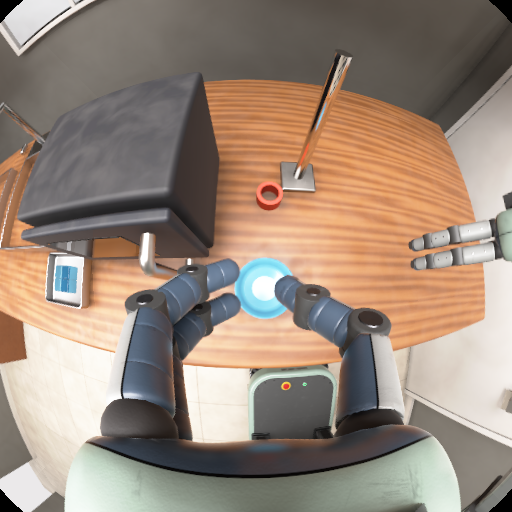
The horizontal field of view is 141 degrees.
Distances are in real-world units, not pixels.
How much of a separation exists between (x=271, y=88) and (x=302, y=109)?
0.400 ft

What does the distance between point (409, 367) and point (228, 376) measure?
4.468 ft

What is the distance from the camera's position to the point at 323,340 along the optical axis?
1.140ft

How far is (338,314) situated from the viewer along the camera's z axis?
8.5 cm

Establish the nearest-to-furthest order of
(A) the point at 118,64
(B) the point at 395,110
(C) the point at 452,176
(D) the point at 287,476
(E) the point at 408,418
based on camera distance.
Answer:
(D) the point at 287,476 < (C) the point at 452,176 < (B) the point at 395,110 < (A) the point at 118,64 < (E) the point at 408,418

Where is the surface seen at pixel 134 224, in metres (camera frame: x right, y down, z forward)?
(-0.113, -0.029, 0.170)

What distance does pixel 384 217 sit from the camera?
394 mm

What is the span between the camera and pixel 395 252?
0.381 meters

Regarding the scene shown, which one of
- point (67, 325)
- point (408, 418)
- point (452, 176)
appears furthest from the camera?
point (408, 418)

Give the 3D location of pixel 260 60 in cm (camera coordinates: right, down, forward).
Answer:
(2.3, -101.2, 74.4)

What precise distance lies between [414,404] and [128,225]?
2000mm

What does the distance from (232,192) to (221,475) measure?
16.11 inches

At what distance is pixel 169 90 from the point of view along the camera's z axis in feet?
0.600

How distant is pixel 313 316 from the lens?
0.306 ft

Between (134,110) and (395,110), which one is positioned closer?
(134,110)

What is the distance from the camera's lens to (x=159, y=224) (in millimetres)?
175

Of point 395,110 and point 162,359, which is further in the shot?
point 395,110

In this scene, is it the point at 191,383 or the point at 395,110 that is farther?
the point at 191,383

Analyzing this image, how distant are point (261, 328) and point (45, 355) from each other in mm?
2269

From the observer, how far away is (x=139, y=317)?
2.38 inches

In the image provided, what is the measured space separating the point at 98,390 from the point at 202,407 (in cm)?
89.2

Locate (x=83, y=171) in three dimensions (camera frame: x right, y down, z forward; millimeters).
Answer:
(-191, -93, 161)

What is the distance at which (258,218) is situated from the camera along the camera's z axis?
15.17 inches
